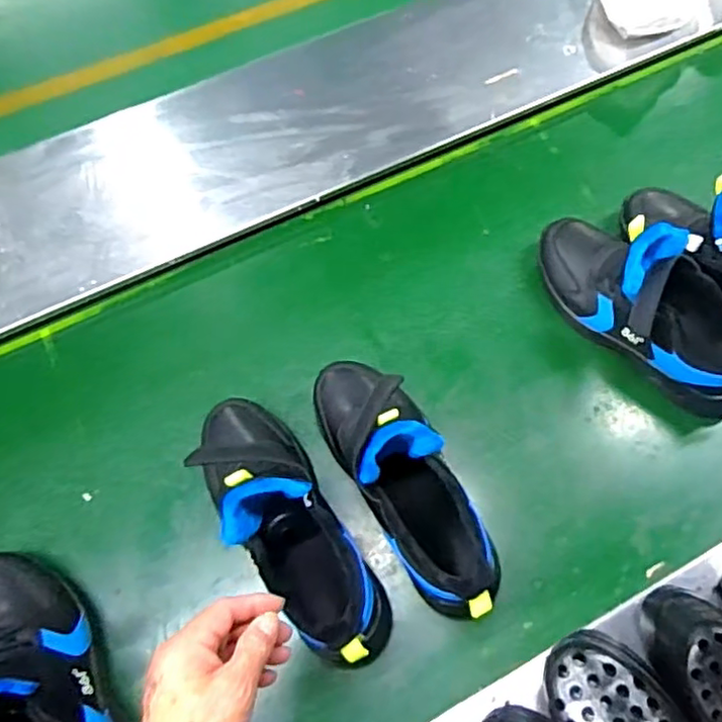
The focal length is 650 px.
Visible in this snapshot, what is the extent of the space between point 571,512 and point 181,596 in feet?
1.351

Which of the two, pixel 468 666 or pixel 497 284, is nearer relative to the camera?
pixel 468 666

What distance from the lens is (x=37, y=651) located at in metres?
0.597

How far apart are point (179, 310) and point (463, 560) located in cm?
43.2

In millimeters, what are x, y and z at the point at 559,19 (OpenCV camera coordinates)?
(286, -488, 915)

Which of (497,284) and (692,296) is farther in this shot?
(497,284)

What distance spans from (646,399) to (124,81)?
1.839 metres

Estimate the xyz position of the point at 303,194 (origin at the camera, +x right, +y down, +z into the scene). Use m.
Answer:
(-0.067, -0.203, 0.811)

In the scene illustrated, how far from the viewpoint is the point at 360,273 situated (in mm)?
811

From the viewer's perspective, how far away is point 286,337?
0.773 m

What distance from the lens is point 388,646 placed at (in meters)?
0.646

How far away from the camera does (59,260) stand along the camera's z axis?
2.607 feet

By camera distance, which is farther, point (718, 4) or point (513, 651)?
point (718, 4)

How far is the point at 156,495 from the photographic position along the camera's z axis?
28.26 inches

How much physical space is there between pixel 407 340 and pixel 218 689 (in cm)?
44.5

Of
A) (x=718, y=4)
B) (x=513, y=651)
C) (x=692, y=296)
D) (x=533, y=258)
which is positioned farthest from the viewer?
(x=718, y=4)

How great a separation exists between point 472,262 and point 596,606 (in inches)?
16.27

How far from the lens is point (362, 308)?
790 millimetres

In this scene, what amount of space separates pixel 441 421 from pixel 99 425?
376 mm

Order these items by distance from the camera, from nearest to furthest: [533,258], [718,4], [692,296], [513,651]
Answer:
[513,651] < [692,296] < [533,258] < [718,4]

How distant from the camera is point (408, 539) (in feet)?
1.900

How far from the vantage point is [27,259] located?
79.4 centimetres

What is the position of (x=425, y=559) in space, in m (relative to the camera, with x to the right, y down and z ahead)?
(0.058, 0.176, 0.571)
